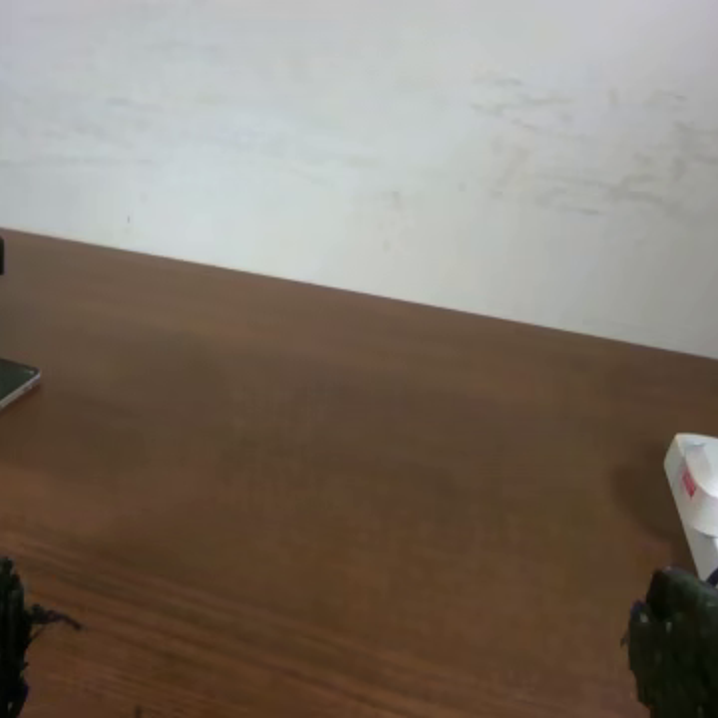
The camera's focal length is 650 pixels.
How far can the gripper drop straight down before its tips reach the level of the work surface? 17.1cm
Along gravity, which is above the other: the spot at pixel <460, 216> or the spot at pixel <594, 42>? the spot at pixel <594, 42>
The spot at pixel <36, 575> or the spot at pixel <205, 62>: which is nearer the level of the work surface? the spot at pixel <36, 575>
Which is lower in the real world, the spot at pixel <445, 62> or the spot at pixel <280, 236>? the spot at pixel <280, 236>
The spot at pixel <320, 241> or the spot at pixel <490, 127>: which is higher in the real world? the spot at pixel <490, 127>
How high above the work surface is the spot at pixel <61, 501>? 0.0cm
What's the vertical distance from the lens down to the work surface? 24.7cm
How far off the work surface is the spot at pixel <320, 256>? 2.9cm
